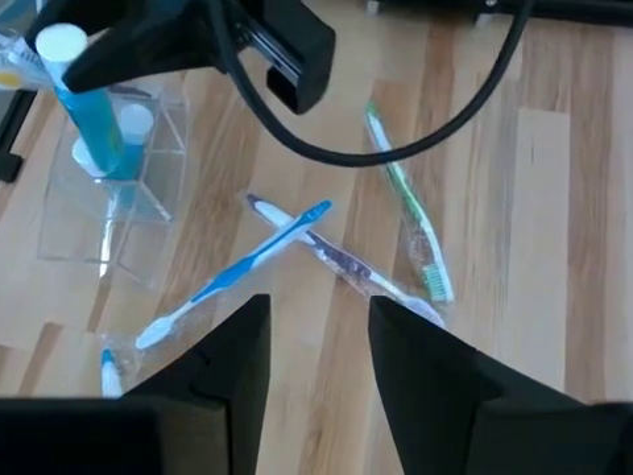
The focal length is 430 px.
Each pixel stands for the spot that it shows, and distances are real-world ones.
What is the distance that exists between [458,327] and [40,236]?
1.158 feet

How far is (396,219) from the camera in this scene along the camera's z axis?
36.2 centimetres

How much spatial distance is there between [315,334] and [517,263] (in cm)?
16.9

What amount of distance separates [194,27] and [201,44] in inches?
0.40

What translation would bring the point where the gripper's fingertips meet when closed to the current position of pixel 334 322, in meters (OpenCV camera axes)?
(0.012, 0.047, 0.223)

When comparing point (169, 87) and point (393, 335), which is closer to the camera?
point (393, 335)

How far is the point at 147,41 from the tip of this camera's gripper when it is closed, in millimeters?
159

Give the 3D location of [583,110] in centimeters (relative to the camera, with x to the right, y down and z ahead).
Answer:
(23.6, -11.3, 40.0)

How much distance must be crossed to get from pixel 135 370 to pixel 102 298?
65 mm

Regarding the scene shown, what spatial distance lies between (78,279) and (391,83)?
1.075 feet

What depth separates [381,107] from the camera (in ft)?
1.30

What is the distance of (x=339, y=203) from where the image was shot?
0.37 meters

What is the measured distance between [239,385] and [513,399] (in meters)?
0.04

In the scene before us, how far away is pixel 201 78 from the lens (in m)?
0.41

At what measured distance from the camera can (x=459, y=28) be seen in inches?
16.89

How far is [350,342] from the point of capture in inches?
12.92

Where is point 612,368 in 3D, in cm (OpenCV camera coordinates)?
(21.3, 9.5, 32.7)

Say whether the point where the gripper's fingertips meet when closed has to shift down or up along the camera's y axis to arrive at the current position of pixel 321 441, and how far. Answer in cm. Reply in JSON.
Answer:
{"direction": "down", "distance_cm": 12.6}

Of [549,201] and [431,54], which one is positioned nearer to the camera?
[549,201]

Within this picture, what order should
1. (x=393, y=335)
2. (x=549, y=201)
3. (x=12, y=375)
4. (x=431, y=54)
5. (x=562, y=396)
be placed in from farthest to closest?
(x=431, y=54) → (x=549, y=201) → (x=12, y=375) → (x=393, y=335) → (x=562, y=396)

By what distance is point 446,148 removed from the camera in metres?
0.39

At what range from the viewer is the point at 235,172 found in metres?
0.37

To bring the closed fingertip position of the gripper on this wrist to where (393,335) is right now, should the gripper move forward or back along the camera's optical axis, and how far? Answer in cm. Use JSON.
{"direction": "back", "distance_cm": 2.3}

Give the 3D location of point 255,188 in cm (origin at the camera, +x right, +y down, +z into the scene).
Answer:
(-5.4, -4.3, 36.9)

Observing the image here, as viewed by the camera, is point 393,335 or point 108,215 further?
point 108,215

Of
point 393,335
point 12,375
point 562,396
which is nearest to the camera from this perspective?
point 562,396

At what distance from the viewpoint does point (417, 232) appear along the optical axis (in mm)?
359
